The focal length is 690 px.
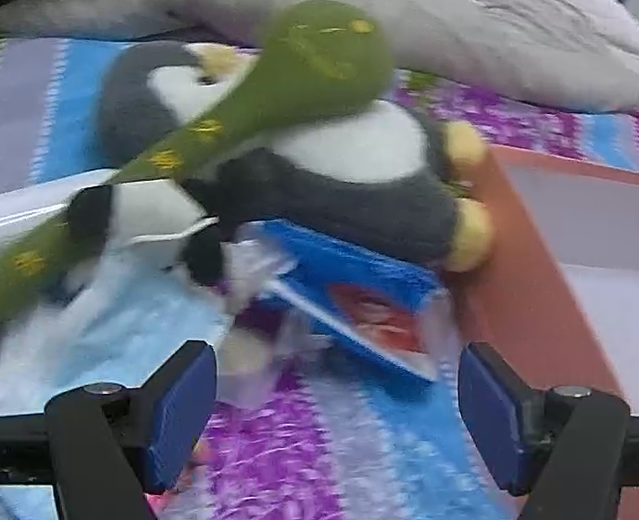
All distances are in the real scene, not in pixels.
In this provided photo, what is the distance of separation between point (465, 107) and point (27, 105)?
1.602 feet

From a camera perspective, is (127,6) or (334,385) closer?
(334,385)

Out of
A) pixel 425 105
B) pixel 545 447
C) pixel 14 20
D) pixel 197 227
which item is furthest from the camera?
pixel 425 105

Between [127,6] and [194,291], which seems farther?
[127,6]

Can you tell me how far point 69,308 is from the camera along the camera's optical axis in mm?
386

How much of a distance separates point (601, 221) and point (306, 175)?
0.997 ft

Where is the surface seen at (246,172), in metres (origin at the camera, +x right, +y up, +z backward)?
(-0.052, 0.062, -0.492)

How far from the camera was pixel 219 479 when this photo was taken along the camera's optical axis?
391 millimetres

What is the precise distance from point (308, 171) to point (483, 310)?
0.553 feet

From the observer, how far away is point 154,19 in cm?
64.0

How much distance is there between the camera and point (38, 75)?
0.578 m

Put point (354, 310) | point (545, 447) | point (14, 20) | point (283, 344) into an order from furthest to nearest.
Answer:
1. point (14, 20)
2. point (354, 310)
3. point (283, 344)
4. point (545, 447)

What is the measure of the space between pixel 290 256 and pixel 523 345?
6.77 inches

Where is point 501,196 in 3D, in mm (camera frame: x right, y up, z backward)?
(139, 48, -517)

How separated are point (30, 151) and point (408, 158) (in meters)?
0.300

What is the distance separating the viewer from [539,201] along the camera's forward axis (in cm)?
58.8

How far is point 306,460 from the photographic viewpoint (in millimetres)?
413

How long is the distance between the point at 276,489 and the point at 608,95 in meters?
0.776

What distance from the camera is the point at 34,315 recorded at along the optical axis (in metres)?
0.414

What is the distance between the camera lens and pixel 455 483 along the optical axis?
1.355ft

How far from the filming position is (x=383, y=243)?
0.490 metres

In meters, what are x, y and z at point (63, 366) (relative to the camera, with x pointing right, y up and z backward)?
(-0.148, -0.064, -0.382)

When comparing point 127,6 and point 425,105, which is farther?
point 425,105
